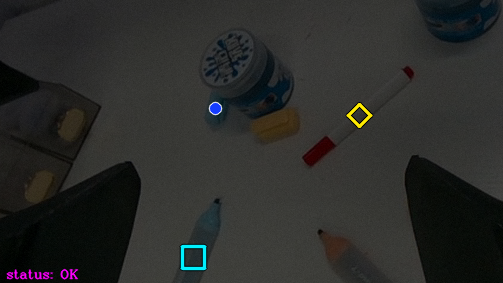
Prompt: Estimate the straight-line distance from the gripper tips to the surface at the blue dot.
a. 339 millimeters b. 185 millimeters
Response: a

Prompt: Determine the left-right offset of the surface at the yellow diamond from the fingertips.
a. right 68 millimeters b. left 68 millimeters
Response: a

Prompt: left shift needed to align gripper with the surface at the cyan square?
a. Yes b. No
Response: a

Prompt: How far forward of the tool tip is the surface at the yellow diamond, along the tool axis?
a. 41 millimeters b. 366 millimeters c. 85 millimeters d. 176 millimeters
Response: d

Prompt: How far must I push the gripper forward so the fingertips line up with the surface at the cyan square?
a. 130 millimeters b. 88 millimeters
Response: b

